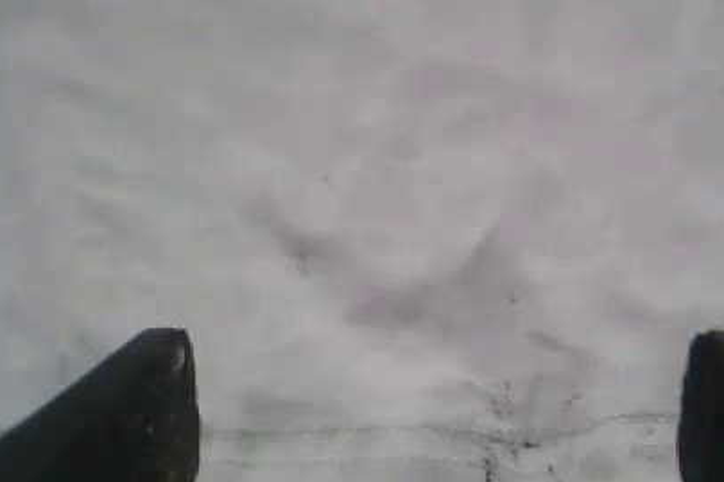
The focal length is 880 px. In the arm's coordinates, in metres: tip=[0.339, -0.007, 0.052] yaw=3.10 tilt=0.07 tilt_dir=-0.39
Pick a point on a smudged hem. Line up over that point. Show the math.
Smudged hem: pixel (461, 443)
Going straight down, the gripper lands at: (455, 192)
Gap right in the image ≈ 0.003 m
Gap up in the image ≈ -0.059 m
Image right, in the arm's axes = (cos(yaw), sin(yaw)) = (cos(3.10), sin(3.10)) = (-0.999, 0.042)
Image up, in the arm's axes = (-sin(yaw), cos(yaw)) = (-0.042, -0.999)
Move = gap right × image right + gap up × image up = 0.003 × (-0.999, 0.042) + (-0.059) × (-0.042, -0.999) = (-0.001, 0.059) m
Target = tip + move = (0.339, -0.007) + (-0.001, 0.059) = (0.338, 0.052) m
Length of the move = √((-0.001)² + 0.059²) = 0.059 m
Already lined up (within 0.02 m)? 0.059 ≥ 0.02, so no
